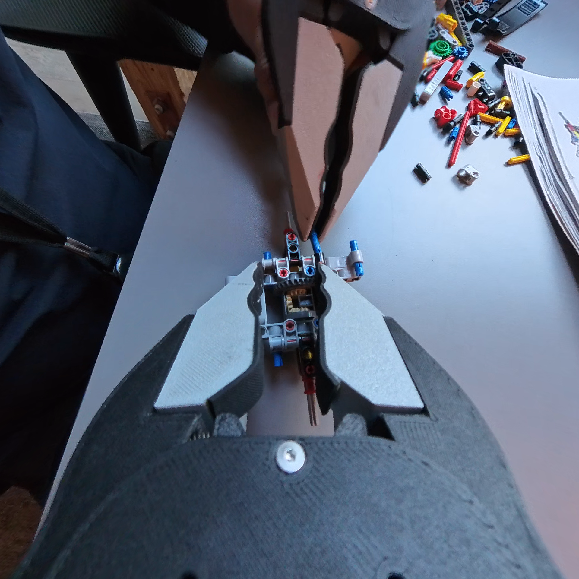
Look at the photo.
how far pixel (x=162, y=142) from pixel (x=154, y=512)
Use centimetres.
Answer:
approximately 40.8 cm
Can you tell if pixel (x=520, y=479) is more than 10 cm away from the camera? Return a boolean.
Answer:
true
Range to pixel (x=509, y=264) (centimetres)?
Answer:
approximately 18.3 cm
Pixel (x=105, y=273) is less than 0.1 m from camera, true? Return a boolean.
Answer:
false
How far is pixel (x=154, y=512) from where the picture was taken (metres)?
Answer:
approximately 0.042 m
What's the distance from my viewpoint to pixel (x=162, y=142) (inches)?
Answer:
approximately 13.2 in
